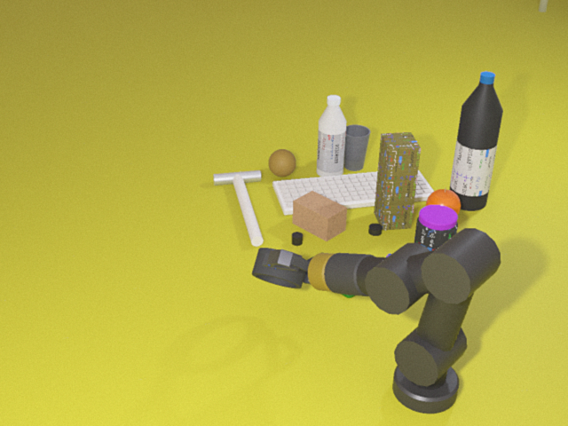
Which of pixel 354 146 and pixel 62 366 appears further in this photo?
pixel 354 146

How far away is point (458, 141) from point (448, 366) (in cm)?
65.2

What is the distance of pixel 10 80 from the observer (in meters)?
2.392

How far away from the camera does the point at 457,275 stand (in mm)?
1131

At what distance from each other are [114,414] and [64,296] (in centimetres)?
33.2

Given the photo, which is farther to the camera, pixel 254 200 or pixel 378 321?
pixel 254 200

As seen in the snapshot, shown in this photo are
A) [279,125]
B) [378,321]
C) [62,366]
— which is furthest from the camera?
[279,125]

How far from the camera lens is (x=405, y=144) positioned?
5.444 feet

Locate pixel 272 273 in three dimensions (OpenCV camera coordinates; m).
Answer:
(-0.019, 0.107, 1.416)

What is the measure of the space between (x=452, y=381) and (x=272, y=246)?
52.1 cm

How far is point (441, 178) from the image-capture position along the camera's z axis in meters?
1.940

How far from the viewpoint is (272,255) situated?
4.514ft

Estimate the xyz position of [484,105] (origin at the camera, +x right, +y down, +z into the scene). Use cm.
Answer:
(42.0, -22.6, 169.2)

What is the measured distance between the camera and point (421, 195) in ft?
6.052

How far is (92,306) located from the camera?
1.510 m

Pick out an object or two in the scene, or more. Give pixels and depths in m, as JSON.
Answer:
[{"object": "box", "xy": [397, 180], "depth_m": 1.682}, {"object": "bottle", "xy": [331, 139], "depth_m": 1.877}]

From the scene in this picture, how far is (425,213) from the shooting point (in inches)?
63.34

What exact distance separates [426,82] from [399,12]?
2.126 feet
